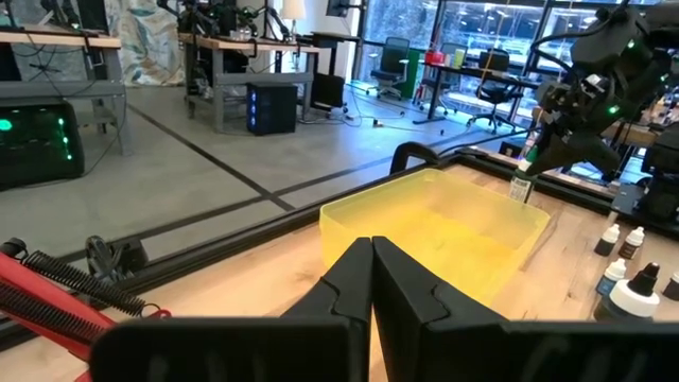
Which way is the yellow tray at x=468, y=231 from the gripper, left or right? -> Right.
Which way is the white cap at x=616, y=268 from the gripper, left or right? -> Right.
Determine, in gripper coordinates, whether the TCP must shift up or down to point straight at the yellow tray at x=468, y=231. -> Down.
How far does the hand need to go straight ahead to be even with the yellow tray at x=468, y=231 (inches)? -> Around 14.4in.
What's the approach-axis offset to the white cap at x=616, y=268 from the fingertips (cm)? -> Around 25.1cm.
